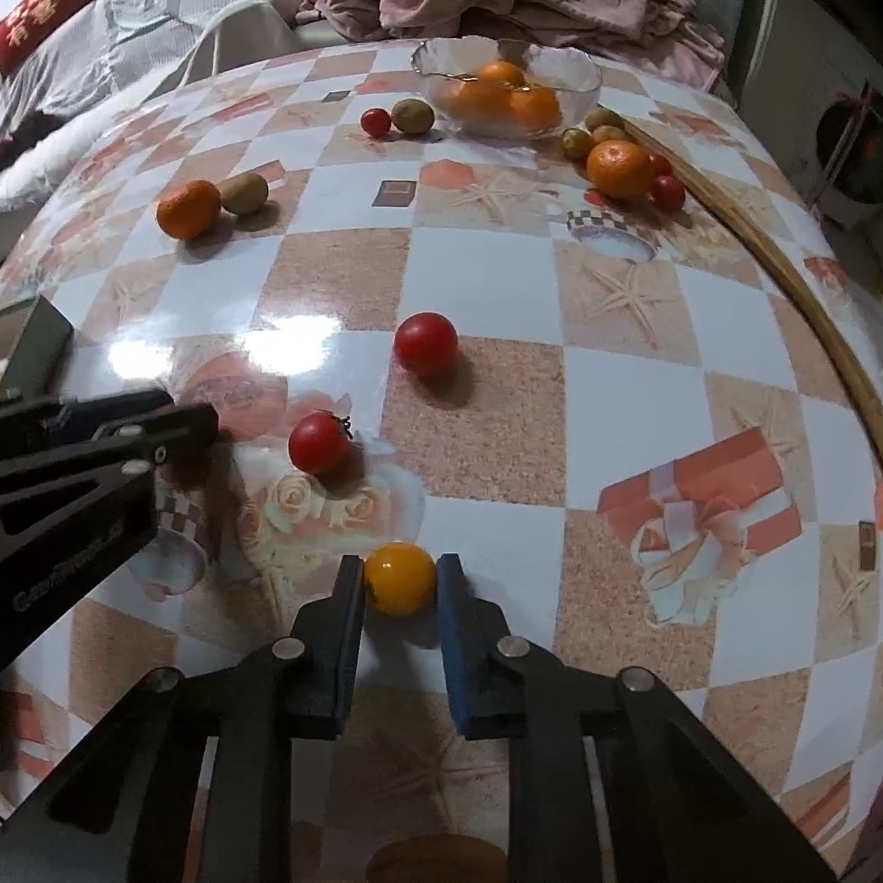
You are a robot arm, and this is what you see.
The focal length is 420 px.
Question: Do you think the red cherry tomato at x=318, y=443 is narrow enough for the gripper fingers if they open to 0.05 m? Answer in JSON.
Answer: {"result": true}

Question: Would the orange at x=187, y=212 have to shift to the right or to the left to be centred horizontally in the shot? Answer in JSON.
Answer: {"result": "right"}

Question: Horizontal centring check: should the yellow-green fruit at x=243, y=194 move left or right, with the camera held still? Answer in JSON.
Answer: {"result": "right"}

